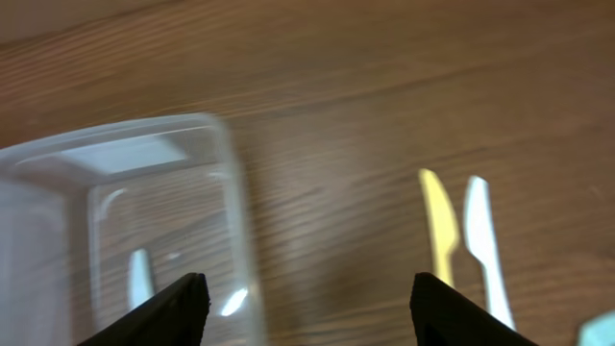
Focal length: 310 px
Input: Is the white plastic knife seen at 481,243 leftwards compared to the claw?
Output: no
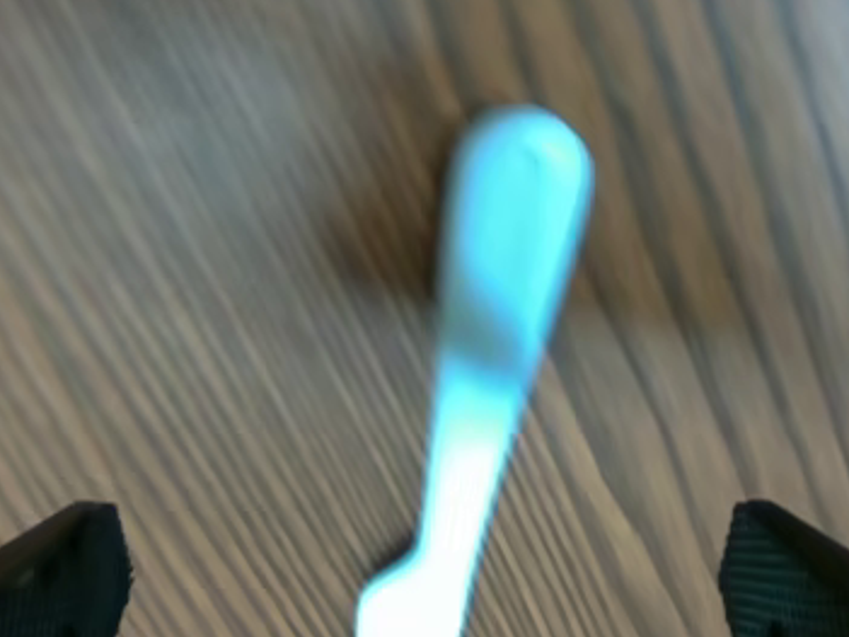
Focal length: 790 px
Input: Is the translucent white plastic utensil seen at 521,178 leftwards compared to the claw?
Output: no
